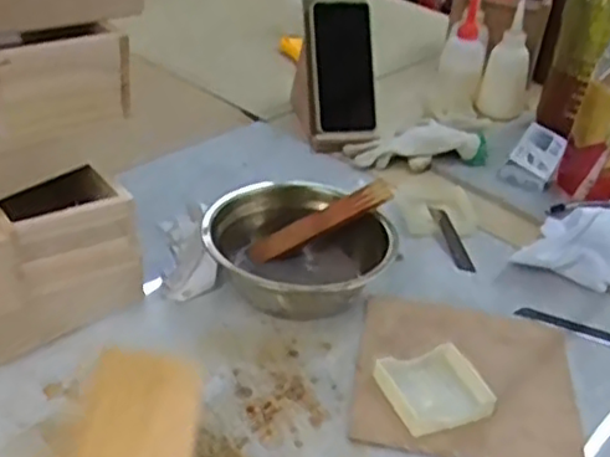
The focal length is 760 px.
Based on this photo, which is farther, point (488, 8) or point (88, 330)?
point (488, 8)

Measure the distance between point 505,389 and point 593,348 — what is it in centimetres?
13.4

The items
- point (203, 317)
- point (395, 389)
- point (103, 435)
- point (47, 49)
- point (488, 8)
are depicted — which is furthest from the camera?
point (488, 8)

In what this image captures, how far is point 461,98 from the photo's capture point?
1.07 m

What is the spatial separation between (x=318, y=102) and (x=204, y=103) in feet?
0.63

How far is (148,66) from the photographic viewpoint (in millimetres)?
1087

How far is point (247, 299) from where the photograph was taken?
693 mm

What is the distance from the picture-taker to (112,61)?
0.54 meters

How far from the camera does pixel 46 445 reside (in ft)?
1.71

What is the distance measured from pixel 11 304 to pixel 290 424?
0.750ft

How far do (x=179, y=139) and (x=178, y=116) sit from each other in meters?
0.04

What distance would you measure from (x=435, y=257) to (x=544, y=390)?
0.682 feet

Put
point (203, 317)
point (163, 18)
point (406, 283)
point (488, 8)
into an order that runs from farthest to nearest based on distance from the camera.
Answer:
1. point (163, 18)
2. point (488, 8)
3. point (406, 283)
4. point (203, 317)

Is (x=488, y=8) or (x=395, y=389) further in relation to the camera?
(x=488, y=8)

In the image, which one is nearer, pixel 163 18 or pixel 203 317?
pixel 203 317

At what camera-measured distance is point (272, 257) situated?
75.1cm

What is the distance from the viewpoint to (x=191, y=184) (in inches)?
34.75

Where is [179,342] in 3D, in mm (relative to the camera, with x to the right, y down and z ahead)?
(-108, 98, 653)

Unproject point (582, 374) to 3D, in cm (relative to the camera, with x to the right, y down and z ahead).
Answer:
(24.6, 13.0, 67.5)

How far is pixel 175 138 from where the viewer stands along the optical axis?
44.68 inches

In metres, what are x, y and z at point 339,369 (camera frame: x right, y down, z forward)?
(0.029, 0.118, 0.635)

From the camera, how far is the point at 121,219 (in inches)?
23.86

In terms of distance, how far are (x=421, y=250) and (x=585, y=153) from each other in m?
0.26
